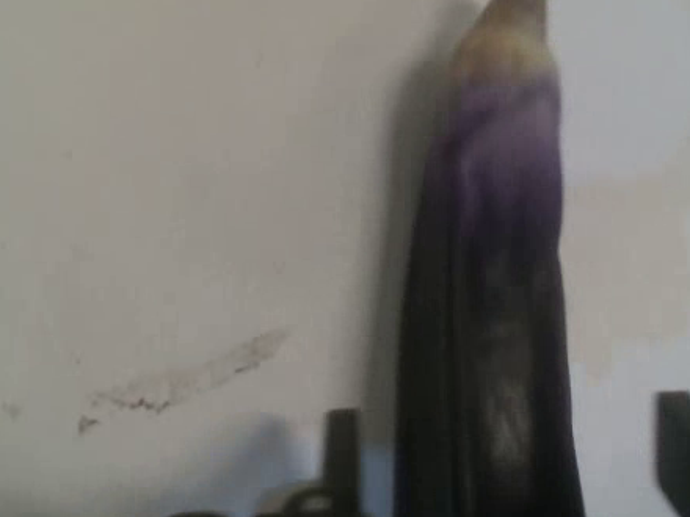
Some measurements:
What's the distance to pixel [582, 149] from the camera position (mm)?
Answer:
250 mm
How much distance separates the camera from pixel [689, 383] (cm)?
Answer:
24.6 cm
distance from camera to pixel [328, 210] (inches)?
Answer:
9.1 in
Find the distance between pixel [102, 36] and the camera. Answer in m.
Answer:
0.223 m
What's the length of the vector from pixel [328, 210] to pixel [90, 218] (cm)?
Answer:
5.6 cm
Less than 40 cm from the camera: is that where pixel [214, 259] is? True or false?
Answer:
True
